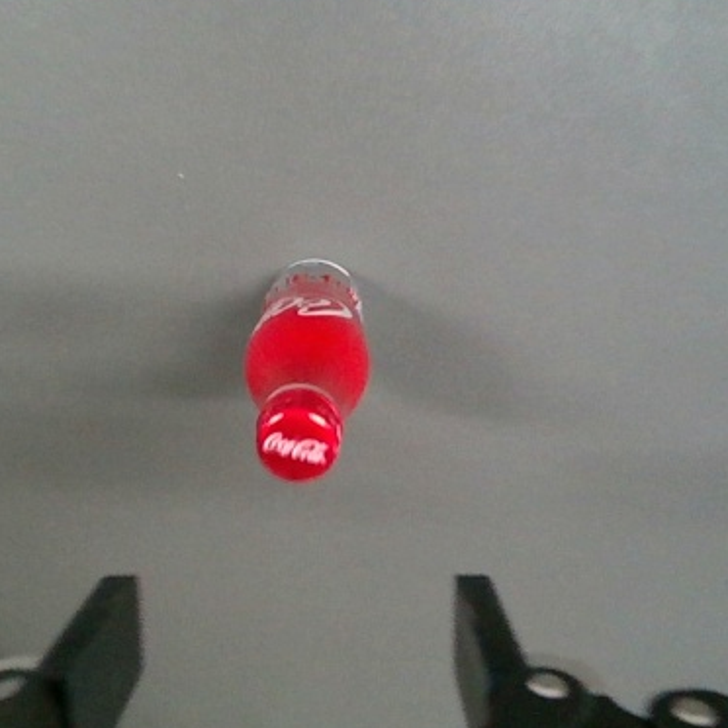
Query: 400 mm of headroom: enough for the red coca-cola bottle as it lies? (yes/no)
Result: yes
